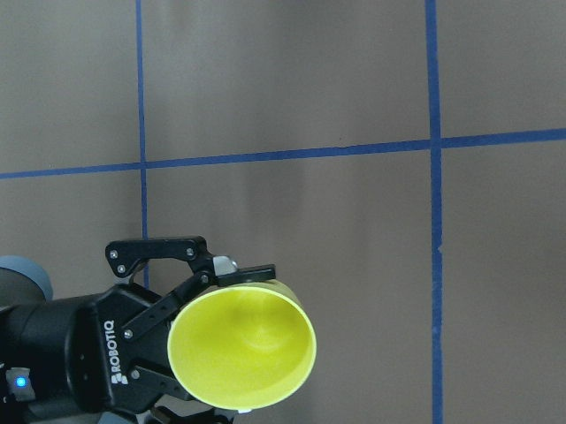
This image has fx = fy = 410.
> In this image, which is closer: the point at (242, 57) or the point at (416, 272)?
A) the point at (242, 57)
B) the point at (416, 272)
B)
